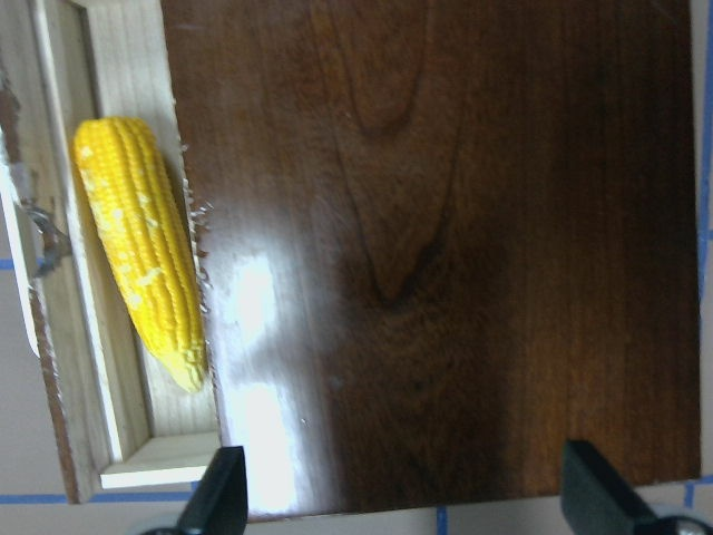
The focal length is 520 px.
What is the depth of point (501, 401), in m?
0.273
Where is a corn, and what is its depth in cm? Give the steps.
Pixel: (117, 158)
Endpoints: (104, 119), (195, 390)
Apparent size = √((195 - 104)² + (390 - 119)²) = 286 px
Real size ≈ 17.6 cm
Distance from the camera = focal length × real size / apparent size = 520 × 17.6 / 286 = 32.0 cm
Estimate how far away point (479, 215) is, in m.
0.262
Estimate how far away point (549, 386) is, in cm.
27.1
